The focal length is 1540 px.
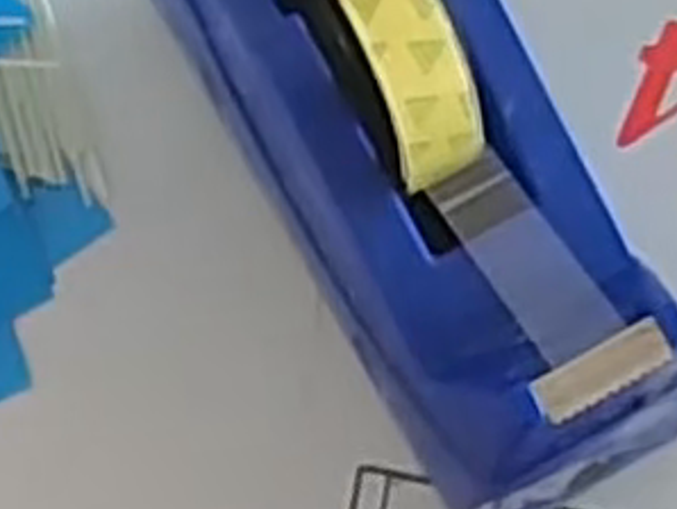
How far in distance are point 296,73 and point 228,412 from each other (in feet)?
0.366

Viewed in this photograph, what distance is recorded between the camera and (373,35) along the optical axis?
342 millimetres

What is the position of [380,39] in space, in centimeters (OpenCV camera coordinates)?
(0.9, -4.8, 34.2)

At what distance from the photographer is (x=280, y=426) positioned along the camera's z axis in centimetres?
43.5

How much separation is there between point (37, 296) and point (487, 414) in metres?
0.153

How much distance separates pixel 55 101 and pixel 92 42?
0.022 m

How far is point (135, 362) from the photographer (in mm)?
444

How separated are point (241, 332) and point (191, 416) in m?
0.028

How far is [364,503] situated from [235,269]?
78mm

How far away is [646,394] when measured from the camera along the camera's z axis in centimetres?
36.2

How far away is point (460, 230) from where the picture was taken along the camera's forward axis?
359mm

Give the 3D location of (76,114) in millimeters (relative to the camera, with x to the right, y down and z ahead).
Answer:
(-79, -42, 466)

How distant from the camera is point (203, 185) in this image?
0.457 metres

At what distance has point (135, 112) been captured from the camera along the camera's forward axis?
1.526 feet

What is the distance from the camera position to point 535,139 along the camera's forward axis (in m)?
0.377

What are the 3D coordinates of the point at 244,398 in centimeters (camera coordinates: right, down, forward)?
(-2.7, 4.1, 43.8)

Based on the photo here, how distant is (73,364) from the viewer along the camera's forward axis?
44.4 centimetres
